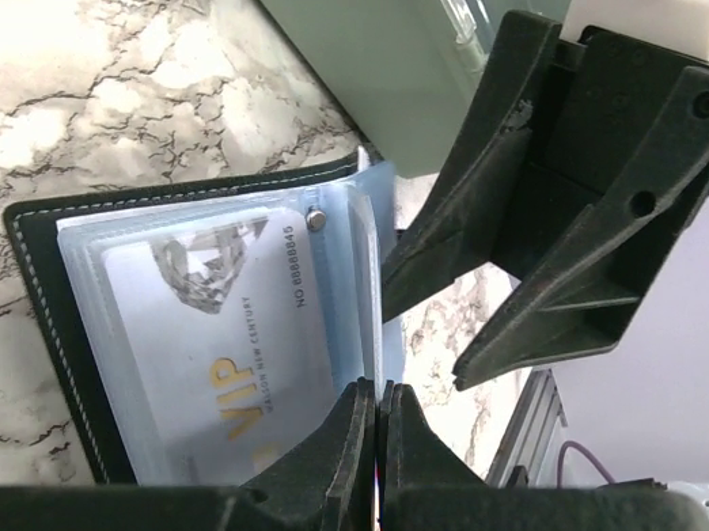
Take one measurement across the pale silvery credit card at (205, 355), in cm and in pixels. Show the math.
True size ≈ 5.1 cm
Endpoints: (139, 374), (322, 322)
Size in pixels = √((322 - 139)² + (374 - 322)²) = 190 px
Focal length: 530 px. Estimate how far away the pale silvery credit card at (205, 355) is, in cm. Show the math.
Depth = focal length · true size / size in pixels = 530 · 5.1 / 190 = 14.2 cm
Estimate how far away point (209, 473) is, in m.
0.153
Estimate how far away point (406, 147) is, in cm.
39.9
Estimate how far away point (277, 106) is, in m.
0.319
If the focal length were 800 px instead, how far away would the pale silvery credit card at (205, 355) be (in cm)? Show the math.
Depth = focal length · true size / size in pixels = 800 · 5.1 / 190 = 21.5 cm
